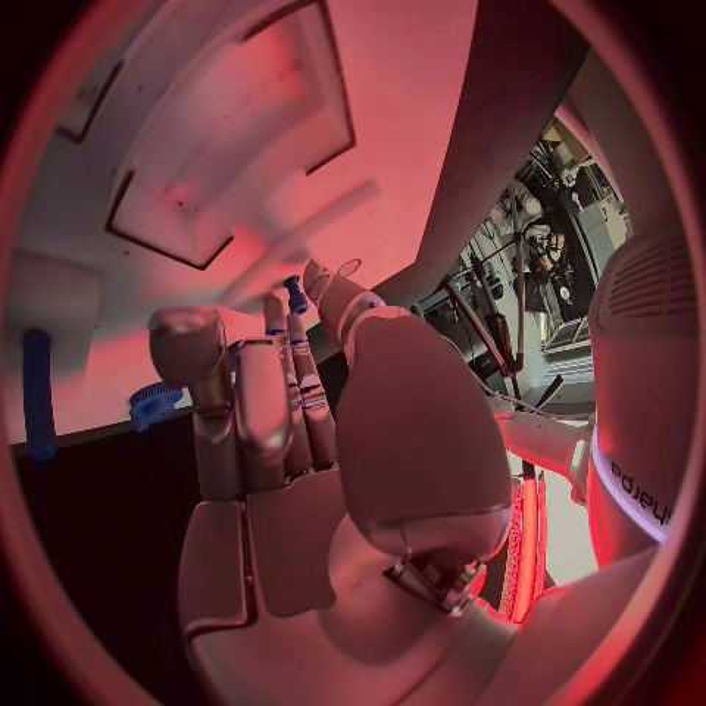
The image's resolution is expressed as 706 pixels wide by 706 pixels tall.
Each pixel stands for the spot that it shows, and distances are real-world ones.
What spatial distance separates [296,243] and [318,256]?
0.075 feet

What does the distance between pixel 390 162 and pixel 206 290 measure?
4.71 inches

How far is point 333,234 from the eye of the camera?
0.115 meters

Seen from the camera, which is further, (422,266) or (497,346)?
(497,346)

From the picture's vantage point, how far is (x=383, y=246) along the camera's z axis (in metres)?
0.167

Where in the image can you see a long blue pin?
(36, 394)

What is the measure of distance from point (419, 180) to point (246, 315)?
15.1 cm

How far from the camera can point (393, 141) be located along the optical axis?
0.075m

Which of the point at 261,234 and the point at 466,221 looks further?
the point at 466,221

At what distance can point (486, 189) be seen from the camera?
0.156 meters

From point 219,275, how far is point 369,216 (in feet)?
0.321

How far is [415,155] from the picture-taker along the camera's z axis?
0.288 feet

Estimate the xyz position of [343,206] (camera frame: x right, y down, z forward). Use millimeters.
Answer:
(-3, -65, 99)

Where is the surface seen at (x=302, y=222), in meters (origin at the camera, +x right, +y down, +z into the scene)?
(-0.025, -0.056, 0.096)

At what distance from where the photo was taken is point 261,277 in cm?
11.4

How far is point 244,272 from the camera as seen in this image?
10.7 centimetres

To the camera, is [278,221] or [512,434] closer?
[278,221]

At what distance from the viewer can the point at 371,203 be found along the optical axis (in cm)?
10.9
